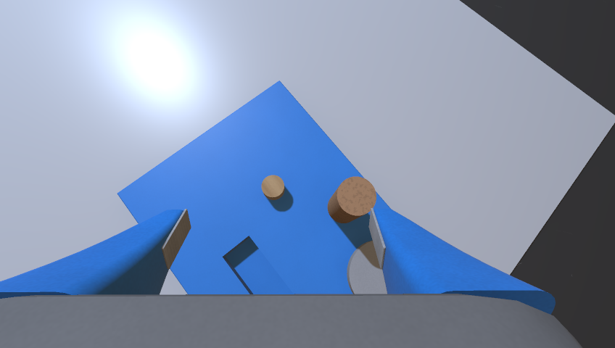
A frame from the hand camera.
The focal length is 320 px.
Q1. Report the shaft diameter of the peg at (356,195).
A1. about 2.0 cm

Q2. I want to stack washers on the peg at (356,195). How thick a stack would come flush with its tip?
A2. about 4.3 cm

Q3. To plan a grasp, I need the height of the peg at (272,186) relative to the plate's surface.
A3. about 1.0 cm

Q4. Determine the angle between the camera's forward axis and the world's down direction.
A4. about 14°

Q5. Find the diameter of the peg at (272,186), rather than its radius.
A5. about 1.4 cm

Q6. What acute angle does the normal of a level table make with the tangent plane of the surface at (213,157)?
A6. about 90°

